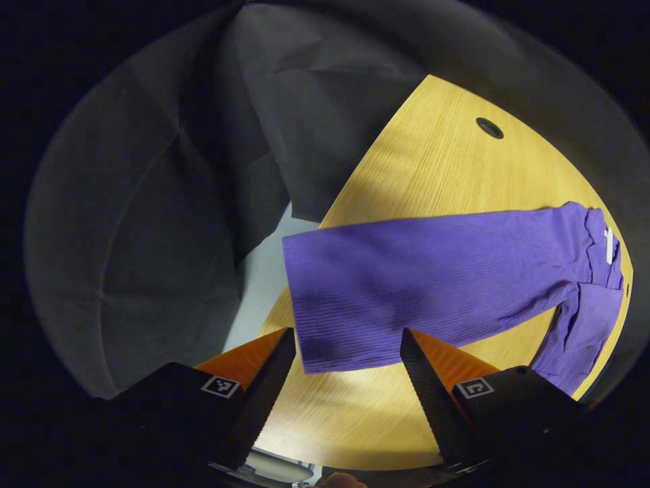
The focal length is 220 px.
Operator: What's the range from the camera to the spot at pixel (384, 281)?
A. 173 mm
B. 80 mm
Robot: A
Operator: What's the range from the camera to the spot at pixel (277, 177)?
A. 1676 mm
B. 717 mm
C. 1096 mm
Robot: B
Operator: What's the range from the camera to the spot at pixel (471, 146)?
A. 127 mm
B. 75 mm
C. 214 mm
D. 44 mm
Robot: C
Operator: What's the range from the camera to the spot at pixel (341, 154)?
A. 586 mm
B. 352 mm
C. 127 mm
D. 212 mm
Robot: A
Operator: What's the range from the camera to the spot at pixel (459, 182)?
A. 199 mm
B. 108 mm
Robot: A
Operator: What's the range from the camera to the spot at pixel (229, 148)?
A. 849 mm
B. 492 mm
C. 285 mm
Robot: B
